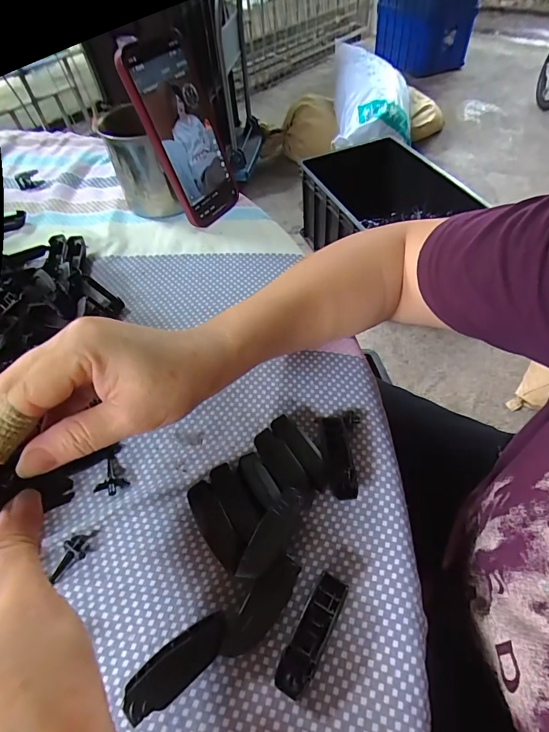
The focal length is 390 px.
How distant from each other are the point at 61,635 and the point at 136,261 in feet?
1.122

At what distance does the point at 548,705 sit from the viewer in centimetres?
18.3

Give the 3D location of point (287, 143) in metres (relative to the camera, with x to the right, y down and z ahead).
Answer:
(0.074, -1.284, 2.238)

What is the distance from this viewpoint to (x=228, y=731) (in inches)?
7.33

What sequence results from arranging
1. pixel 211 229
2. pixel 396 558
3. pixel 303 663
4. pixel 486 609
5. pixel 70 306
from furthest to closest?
pixel 211 229
pixel 70 306
pixel 486 609
pixel 396 558
pixel 303 663

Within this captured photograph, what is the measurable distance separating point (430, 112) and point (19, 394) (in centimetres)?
262.4

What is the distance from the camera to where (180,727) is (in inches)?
7.35

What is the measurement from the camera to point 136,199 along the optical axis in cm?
43.8

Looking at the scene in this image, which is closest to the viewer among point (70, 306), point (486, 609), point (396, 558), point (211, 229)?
point (396, 558)

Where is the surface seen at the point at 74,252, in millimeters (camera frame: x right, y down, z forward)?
(-211, -120, 409)

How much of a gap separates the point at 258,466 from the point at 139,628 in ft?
0.353

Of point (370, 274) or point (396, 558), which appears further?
point (370, 274)

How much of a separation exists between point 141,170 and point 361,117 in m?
1.755

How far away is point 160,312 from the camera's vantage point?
0.358m

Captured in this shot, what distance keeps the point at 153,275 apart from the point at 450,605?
0.415 metres

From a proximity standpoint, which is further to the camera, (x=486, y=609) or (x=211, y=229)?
(x=211, y=229)

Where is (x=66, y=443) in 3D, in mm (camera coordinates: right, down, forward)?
(-97, 36, 180)

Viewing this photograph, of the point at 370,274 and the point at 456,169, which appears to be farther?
the point at 456,169

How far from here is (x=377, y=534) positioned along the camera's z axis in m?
0.233

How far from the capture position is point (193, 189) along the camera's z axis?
41.0 centimetres

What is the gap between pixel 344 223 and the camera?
4.321 ft

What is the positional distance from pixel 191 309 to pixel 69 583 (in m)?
0.225

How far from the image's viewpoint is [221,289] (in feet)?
1.214
